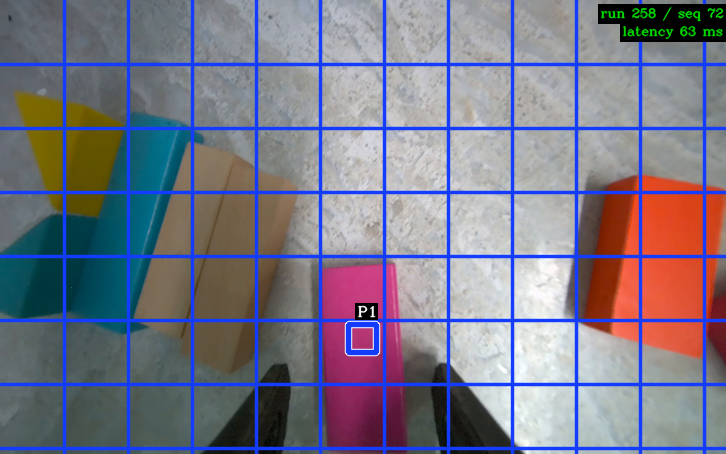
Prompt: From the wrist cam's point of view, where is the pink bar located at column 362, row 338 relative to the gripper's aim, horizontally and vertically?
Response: Right 0.1 cm / up 1.7 cm

